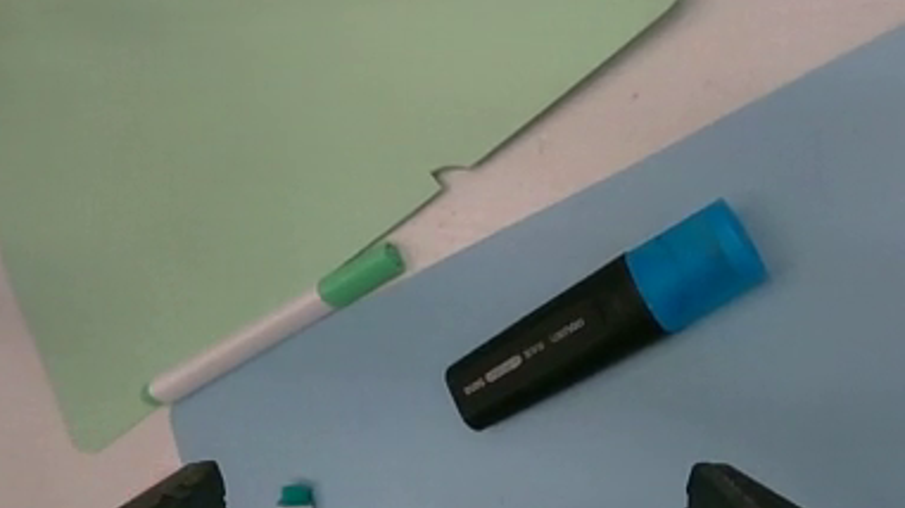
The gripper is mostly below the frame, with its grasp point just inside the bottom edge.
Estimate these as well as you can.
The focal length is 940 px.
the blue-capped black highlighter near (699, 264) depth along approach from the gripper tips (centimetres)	10.8
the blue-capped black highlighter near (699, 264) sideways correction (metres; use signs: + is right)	0.068
